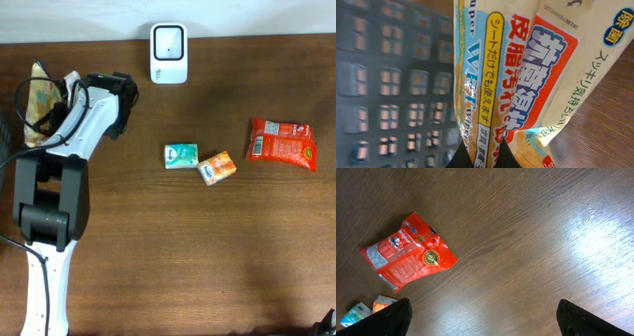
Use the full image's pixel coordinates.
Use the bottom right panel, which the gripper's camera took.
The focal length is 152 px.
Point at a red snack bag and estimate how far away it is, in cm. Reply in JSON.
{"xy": [408, 256], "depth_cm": 25.7}
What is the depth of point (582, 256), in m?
0.26
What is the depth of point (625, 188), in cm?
21.7
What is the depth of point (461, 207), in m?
0.25
